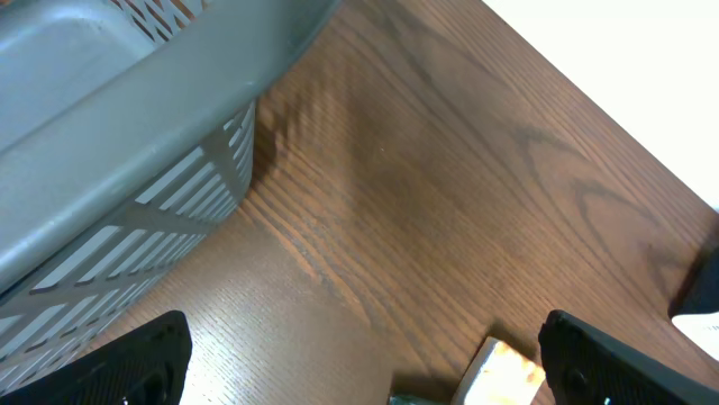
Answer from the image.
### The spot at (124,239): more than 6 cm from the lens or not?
Yep

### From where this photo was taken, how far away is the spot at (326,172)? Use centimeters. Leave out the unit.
34.5

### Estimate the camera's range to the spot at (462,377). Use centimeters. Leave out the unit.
33.5

